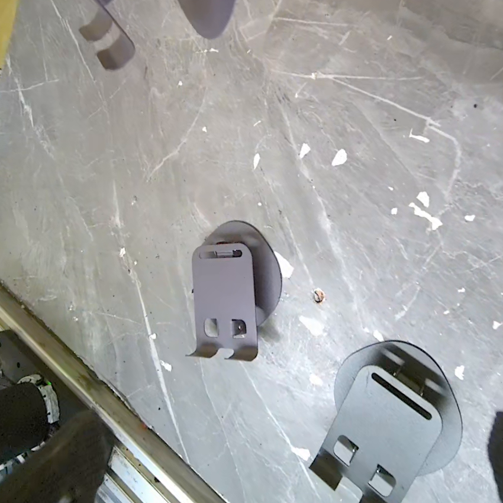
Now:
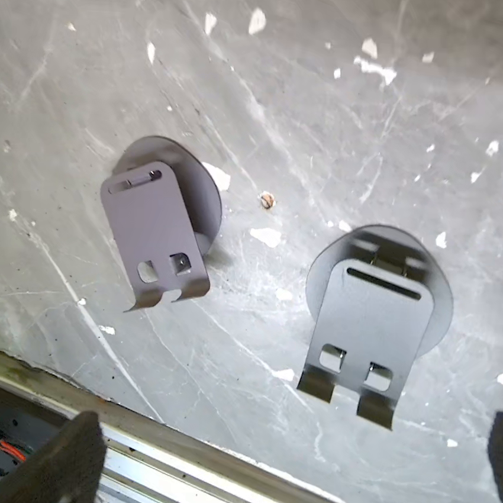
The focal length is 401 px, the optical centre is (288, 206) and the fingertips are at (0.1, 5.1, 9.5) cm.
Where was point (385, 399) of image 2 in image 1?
out of view
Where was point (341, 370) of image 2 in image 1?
[351, 464]
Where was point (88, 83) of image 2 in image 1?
[205, 170]
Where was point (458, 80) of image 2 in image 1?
[493, 241]
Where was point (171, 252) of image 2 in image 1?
[233, 317]
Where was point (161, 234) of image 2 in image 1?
[230, 300]
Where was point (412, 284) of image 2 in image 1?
[425, 404]
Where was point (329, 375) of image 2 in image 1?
[339, 465]
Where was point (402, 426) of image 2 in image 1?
out of view
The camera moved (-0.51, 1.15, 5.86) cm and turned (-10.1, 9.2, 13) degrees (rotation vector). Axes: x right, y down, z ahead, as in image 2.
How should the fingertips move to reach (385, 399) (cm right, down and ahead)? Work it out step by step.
Same point in image 1: out of view, so can't triangulate
Depth by eye ≈ 23.7 cm
Right of the camera ≈ 5.7 cm
Down from the camera ≈ 10.6 cm
From the fingertips = (right, down, depth) − fingertips = (5.7, 10.6, 23.7) − (0.1, 5.1, 9.5) = (5.6, 5.5, 14.2) cm
If I closed now, would that point be between the fingertips? no
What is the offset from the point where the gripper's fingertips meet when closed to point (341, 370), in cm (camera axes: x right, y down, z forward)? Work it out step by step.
Same point in image 1: (351, 464)
Lens distortion: small, but non-square pixels can throw off triangulation
Depth by eye ≈ 24.1 cm
Right of the camera ≈ 3.2 cm
Down from the camera ≈ 9.2 cm
From the fingertips = (right, down, depth) − fingertips = (3.2, 9.2, 24.1) − (0.1, 5.1, 9.5) = (3.1, 4.1, 14.6) cm
If I closed now, would that point be between the fingertips? no
